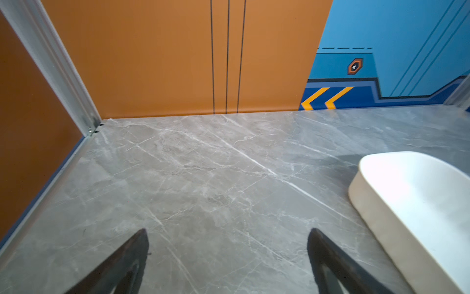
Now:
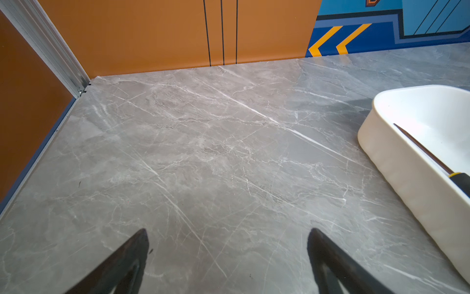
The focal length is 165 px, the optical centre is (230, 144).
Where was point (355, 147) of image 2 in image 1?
[347, 203]
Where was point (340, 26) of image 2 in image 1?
[327, 88]
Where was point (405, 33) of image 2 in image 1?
[382, 95]
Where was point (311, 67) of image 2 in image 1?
[304, 121]
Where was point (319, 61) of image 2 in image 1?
[311, 115]
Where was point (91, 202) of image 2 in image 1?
[94, 253]
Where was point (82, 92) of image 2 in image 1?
[93, 132]
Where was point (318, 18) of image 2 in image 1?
[309, 81]
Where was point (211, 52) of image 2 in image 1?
[215, 101]
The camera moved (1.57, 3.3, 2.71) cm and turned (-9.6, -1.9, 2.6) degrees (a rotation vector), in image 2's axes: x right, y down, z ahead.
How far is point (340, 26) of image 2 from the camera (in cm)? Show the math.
Match in image 1: (327, 88)
Lens distortion: small, but non-square pixels can throw off triangulation
Depth by eye ≈ 43.6 cm
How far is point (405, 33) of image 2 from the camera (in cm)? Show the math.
Match in image 1: (382, 95)
Lens distortion: small, but non-square pixels can throw off triangulation
Depth by eye ≈ 47.4 cm
